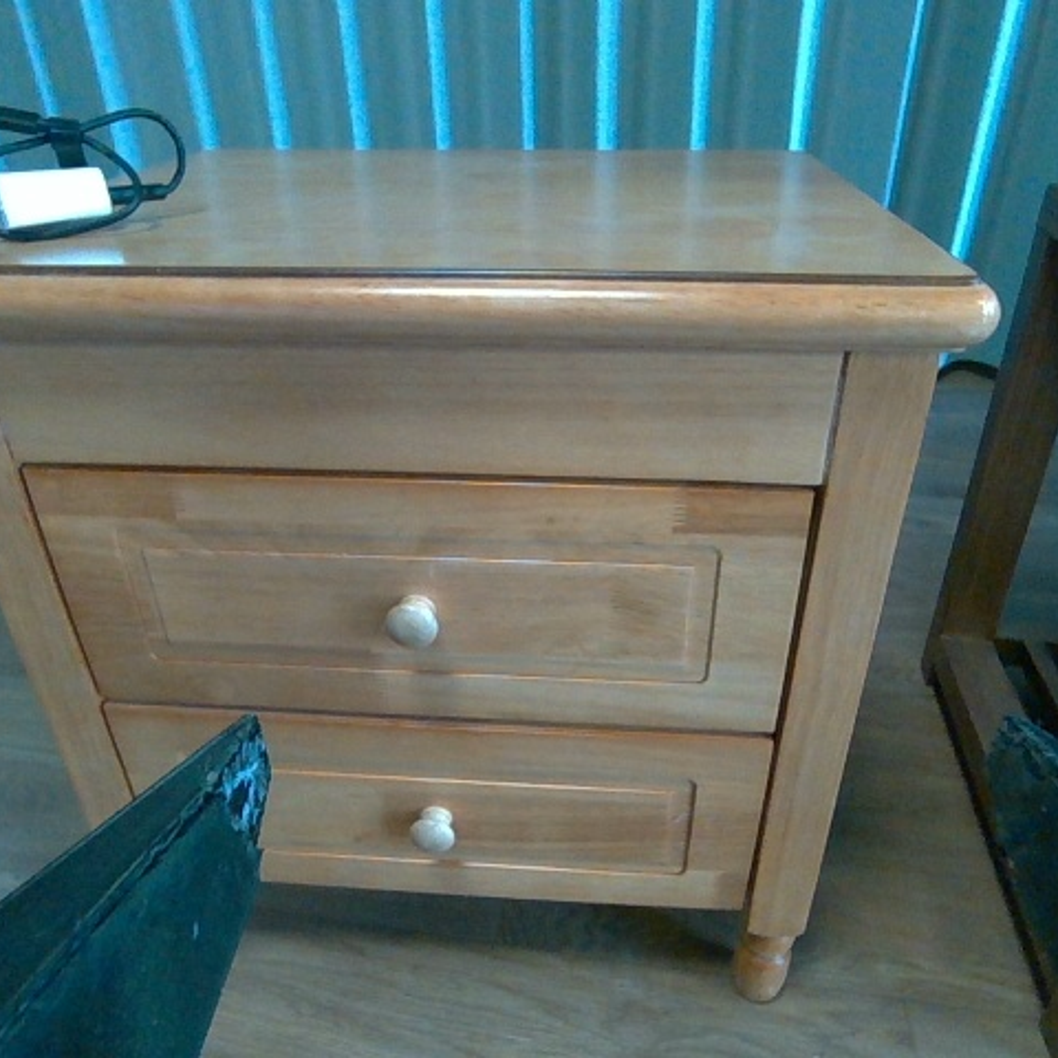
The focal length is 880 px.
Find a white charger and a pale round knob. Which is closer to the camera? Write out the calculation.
White charger: at (40, 197), depth: about 39.2 cm
Pale round knob: at (433, 832), depth: about 49.8 cm
Comparison: 39.2 < 49.8
Answer: white charger
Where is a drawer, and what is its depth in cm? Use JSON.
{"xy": [633, 816], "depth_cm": 50.1}
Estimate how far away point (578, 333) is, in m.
0.346
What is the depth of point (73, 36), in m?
1.509
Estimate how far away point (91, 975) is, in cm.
6.5
